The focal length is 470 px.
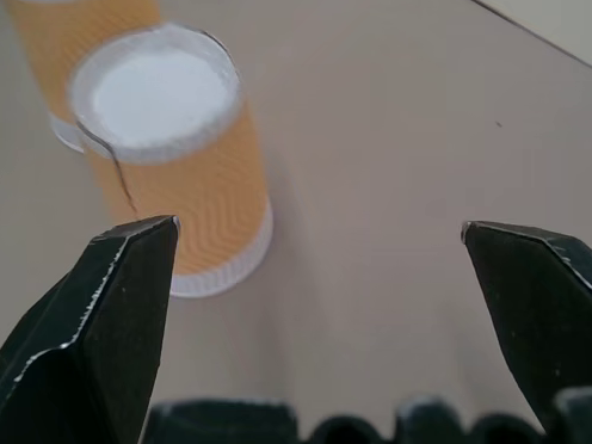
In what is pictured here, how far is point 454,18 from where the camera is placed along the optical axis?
293 millimetres

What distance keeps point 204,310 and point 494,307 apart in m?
0.12

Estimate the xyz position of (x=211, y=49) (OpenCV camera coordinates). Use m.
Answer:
(-0.028, -0.057, 0.153)

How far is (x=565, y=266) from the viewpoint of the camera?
72 millimetres

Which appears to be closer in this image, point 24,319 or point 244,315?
point 24,319

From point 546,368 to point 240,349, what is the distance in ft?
0.41

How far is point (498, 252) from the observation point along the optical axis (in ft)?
0.30

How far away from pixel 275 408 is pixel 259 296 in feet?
0.46

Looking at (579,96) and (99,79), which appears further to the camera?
(579,96)

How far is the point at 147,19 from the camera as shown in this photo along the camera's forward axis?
0.20 metres

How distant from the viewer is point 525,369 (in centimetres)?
8.3

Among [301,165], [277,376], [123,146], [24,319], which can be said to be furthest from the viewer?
[301,165]

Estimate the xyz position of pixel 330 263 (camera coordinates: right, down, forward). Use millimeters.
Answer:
(15, 18, 203)

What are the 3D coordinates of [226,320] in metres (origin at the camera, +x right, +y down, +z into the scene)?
(-0.028, 0.039, 0.189)

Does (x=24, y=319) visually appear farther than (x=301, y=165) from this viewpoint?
No

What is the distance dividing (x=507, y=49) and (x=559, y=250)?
24.7 centimetres

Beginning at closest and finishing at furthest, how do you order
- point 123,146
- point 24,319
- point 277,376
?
point 24,319, point 123,146, point 277,376

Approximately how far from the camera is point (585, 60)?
0.28 meters

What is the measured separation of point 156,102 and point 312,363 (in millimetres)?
110

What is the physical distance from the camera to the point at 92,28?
0.586 feet

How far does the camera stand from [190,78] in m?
0.15

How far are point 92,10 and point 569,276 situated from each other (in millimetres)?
181

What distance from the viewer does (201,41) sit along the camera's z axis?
153mm
